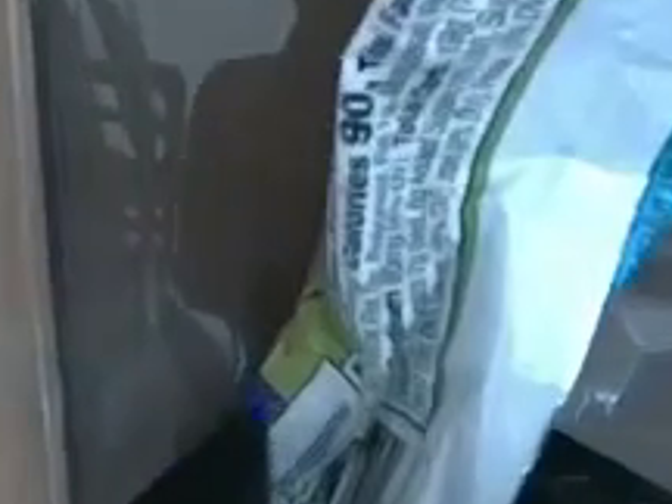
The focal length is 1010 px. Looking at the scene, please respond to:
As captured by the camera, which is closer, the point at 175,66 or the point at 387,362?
the point at 387,362

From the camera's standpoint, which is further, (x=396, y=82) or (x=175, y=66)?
(x=175, y=66)

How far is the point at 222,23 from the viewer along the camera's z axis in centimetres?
12.0

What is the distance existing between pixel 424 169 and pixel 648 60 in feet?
0.068

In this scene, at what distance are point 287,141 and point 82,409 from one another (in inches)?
1.87

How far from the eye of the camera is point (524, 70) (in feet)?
0.285

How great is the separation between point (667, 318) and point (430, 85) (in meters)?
0.059

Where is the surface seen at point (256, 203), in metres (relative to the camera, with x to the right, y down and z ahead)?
(-0.010, -0.006, 0.128)

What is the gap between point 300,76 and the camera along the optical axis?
123 millimetres

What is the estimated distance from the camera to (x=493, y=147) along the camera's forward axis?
8.8cm

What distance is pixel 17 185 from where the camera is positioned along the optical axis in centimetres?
12.8

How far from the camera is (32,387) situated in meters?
0.137

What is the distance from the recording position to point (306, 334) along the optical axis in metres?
0.103

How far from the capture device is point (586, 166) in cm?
8.9

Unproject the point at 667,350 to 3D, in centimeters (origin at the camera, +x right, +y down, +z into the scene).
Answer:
(4.3, 1.3, 13.3)

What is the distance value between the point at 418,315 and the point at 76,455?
0.068 m

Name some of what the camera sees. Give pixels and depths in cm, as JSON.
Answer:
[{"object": "granola bar", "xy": [530, 82], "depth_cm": 8.7}, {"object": "packet", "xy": [368, 443], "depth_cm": 9.9}]
